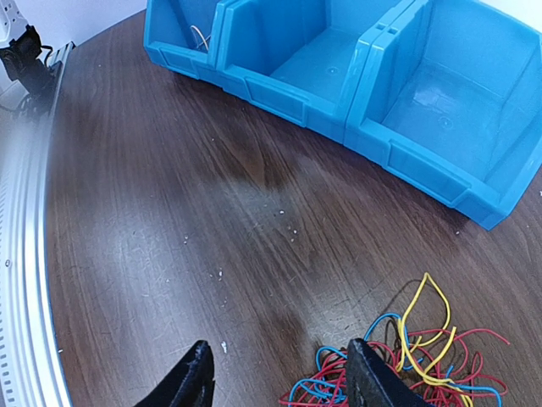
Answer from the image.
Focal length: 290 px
the point at <254, 144> camera range	293 mm
depth reading for the point at <467, 270>	206 mm
the point at <212, 207> or the point at <256, 282> in front	The point at <256, 282>
further back: the point at <187, 295> or the point at <277, 100>	The point at <277, 100>
